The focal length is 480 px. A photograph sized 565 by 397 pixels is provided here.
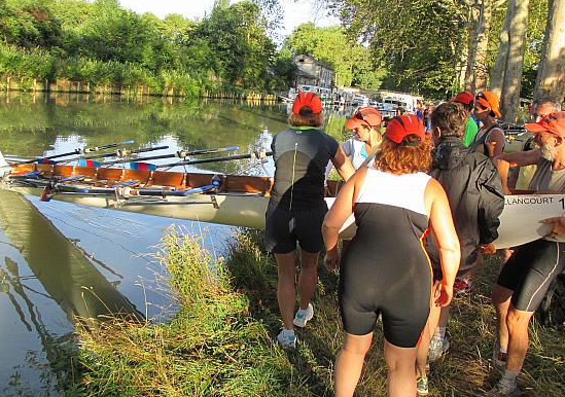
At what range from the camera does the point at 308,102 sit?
3.51m

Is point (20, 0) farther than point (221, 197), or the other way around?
point (20, 0)

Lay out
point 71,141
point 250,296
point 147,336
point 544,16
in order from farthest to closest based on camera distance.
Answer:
point 544,16
point 71,141
point 250,296
point 147,336

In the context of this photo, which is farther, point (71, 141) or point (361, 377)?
point (71, 141)

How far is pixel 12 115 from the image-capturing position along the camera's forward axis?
20439mm

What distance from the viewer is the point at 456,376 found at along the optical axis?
334 centimetres

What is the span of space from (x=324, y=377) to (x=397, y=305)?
1.30m

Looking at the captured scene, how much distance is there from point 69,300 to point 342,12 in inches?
578

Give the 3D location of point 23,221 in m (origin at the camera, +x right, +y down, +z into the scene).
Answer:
(-4.28, 0.39, 8.09)

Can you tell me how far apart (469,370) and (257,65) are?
6025 centimetres

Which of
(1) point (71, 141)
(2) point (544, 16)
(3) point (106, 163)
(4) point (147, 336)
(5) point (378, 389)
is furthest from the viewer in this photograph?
(2) point (544, 16)

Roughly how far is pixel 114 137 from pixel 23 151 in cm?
439

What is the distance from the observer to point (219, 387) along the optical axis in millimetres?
3387

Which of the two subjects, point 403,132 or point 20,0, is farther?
point 20,0

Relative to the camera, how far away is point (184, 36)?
2275 inches

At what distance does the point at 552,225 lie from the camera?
2900mm

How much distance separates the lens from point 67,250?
23.2 ft

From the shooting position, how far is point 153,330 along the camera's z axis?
398 cm

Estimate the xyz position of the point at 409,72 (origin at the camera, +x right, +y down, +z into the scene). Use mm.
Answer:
(6104, -6069, 23333)

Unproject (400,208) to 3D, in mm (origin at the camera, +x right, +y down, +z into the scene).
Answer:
(568, 47, 2309)

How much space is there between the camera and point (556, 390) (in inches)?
113

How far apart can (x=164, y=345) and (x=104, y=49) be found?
43175 mm

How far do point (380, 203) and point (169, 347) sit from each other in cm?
241
